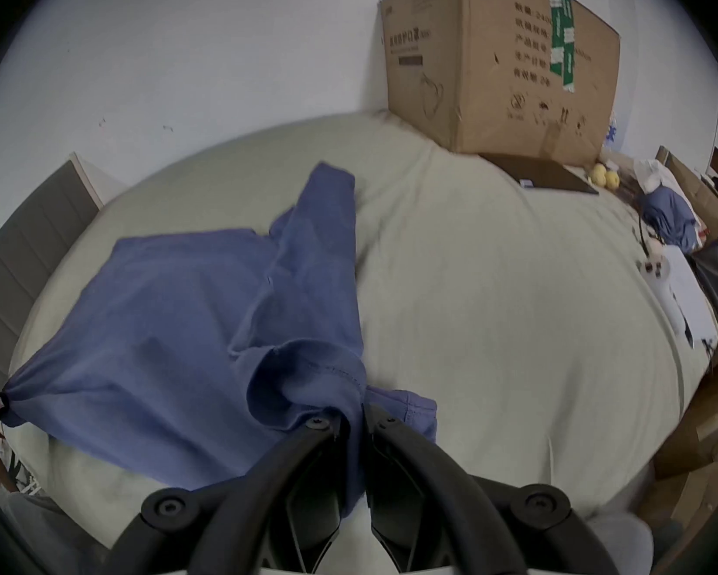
**Question:** Estimate how far from the lens the point at x=271, y=204 is.
Options: 35.6 cm | 17.8 cm | 71.3 cm | 8.9 cm
**Answer:** 35.6 cm

**Question:** I'd like to know which is nearer the camera: the point at x=458, y=166 or the point at x=559, y=364.
Options: the point at x=458, y=166 | the point at x=559, y=364
**Answer:** the point at x=559, y=364

**Question:** So how far away from us is the point at x=496, y=299 in this picture?
Options: 21.1 cm | 98.2 cm | 45.5 cm | 9.8 cm
**Answer:** 21.1 cm

**Question:** The point at x=342, y=239 is how far from the camera?
Options: 24.8 cm | 17.2 cm | 12.0 cm
**Answer:** 24.8 cm

**Question:** Is the point at x=296, y=177 further back in the scene than the point at x=294, y=273?
Options: No | Yes
**Answer:** Yes

**Question:** The point at x=559, y=364 and the point at x=496, y=299: distance?
Options: 2.4 cm | 4.5 cm | 16.3 cm | 8.6 cm
**Answer:** 8.6 cm

**Question:** Please compute the straight-line distance between the point at x=294, y=273 and the point at x=458, y=166.
Options: 77.6 cm | 53.8 cm | 37.2 cm | 112.1 cm
**Answer:** 37.2 cm

